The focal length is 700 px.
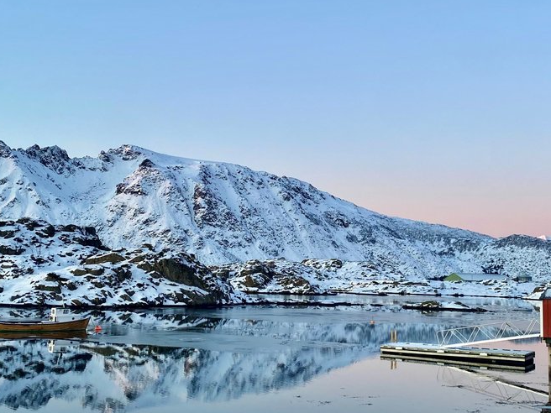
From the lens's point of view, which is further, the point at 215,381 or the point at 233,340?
the point at 233,340

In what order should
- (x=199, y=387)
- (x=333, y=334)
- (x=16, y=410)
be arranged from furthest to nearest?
(x=333, y=334)
(x=199, y=387)
(x=16, y=410)

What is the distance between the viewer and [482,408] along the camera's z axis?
30.3m

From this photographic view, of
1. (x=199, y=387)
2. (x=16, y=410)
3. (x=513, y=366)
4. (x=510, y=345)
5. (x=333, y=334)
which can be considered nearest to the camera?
(x=16, y=410)

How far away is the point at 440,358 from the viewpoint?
47.9 meters

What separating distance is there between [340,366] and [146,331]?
94.9 ft

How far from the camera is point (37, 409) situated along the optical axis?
29796mm

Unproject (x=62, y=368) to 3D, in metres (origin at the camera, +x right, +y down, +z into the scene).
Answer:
(-12.52, 9.55, 42.28)

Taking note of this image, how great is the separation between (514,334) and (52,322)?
43.0m

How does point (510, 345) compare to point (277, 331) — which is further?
point (277, 331)

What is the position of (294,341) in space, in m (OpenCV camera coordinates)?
(1.66, 11.44, 59.98)

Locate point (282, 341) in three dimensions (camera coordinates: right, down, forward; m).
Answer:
(0.65, 11.39, 59.78)

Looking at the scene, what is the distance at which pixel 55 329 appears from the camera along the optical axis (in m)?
64.3

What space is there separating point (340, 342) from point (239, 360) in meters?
15.9

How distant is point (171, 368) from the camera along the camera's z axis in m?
41.8

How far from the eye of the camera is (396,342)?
55.2 m

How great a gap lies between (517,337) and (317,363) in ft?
44.3

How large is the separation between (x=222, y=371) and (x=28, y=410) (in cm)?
1342

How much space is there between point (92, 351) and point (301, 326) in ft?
94.8

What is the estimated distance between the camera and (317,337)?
213 feet

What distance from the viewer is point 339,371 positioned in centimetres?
4227

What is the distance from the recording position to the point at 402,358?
48.7 metres
